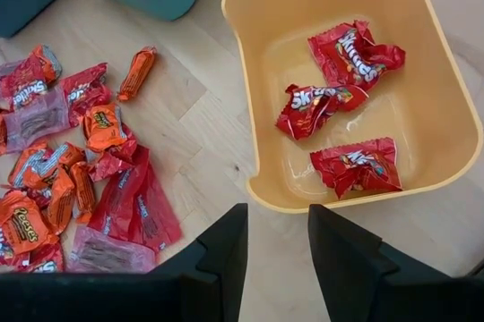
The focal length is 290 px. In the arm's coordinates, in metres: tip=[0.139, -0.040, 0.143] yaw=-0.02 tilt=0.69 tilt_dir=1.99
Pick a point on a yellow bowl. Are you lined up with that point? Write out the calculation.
Yellow bowl: at (453, 106)
Going straight down, the gripper lands at: (323, 227)
Gap right in the image ≈ 0.092 m
Gap up in the image ≈ 0.071 m
Image right, in the arm's axes = (cos(yaw), sin(yaw)) = (cos(-0.02), sin(-0.02)) = (1.000, -0.020)
Image up, in the arm's axes = (-sin(yaw), cos(yaw)) = (0.020, 1.000)
Move = gap right × image right + gap up × image up = 0.092 × (1.000, -0.020) + 0.071 × (0.020, 1.000) = (0.093, 0.069) m
New position = tip + move = (0.139, -0.040) + (0.093, 0.069) = (0.232, 0.029) m
Length of the move = √(0.093² + 0.069²) = 0.116 m
Lined up (within 0.02 m)? 0.116 ≥ 0.02, so no
